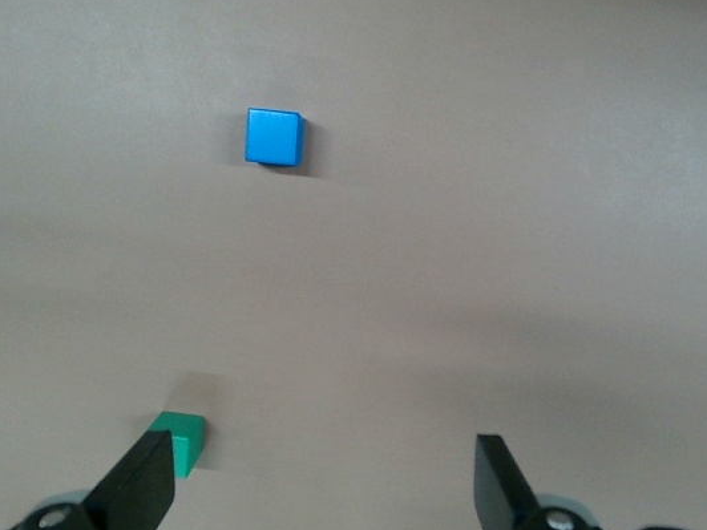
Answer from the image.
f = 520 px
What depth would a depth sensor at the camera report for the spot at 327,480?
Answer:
around 23.9 inches
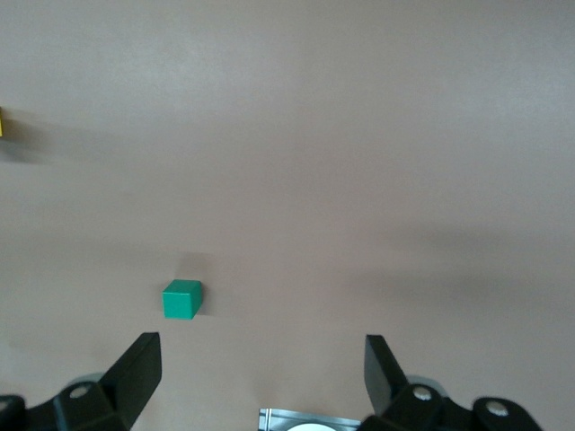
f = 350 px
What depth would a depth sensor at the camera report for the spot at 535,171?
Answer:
around 20.6 inches
